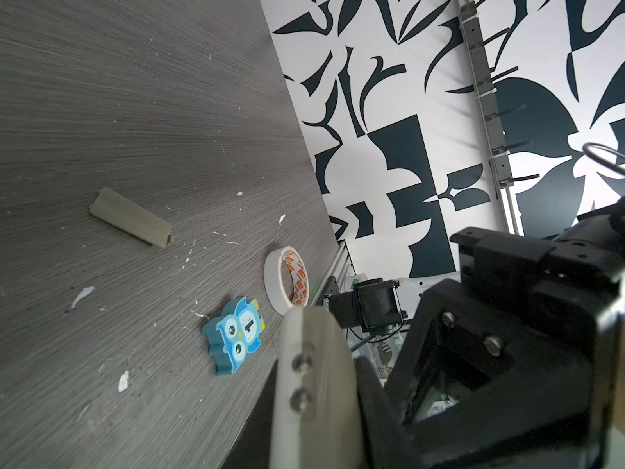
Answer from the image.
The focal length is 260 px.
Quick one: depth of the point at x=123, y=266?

19.9 centimeters

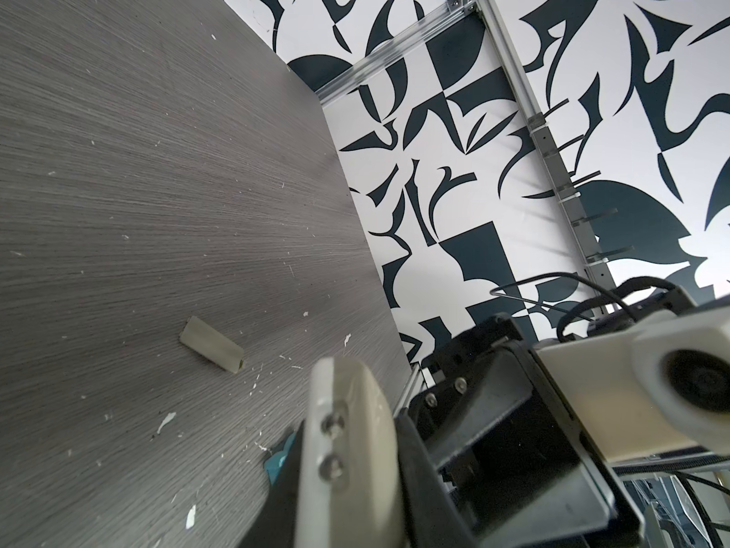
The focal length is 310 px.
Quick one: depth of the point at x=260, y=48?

54.7 centimeters

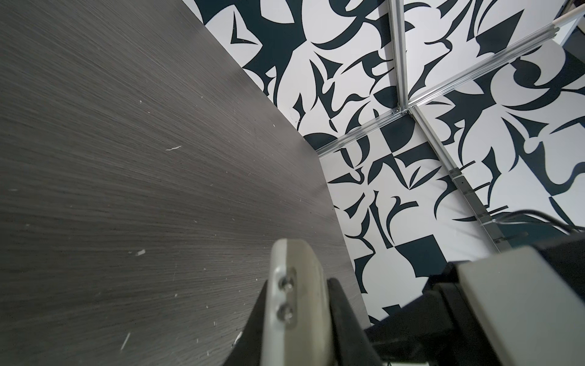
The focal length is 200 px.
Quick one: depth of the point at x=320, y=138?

92.4 centimeters

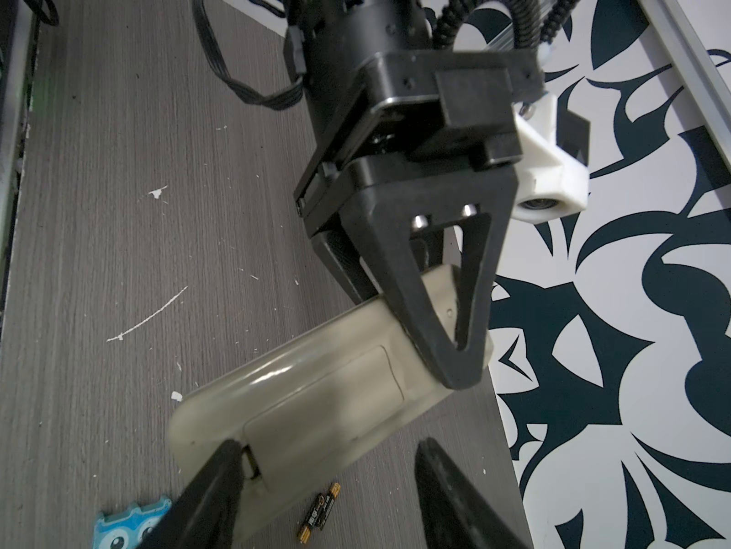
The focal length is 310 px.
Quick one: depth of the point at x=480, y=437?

57.3 centimeters

